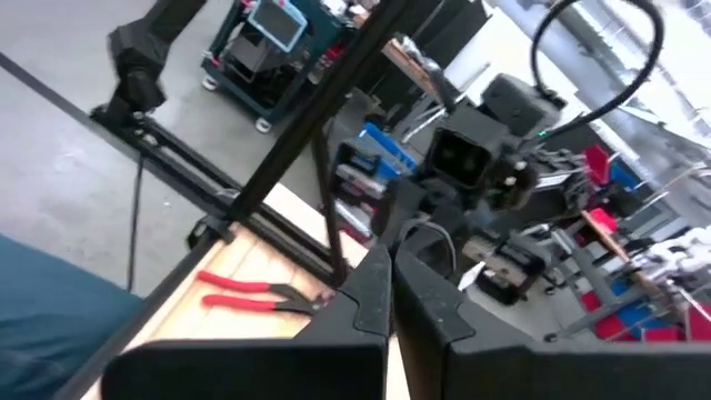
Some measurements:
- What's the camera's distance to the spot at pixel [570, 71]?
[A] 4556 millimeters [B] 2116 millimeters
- A
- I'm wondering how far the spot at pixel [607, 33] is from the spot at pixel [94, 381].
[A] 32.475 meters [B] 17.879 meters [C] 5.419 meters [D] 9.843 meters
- C
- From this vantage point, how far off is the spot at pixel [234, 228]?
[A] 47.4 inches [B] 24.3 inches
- B
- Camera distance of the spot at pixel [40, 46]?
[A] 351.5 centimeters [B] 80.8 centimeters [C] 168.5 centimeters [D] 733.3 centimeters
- C
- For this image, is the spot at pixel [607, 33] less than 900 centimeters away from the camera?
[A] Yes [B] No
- A
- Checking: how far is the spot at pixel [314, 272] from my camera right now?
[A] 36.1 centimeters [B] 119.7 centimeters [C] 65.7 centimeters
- C
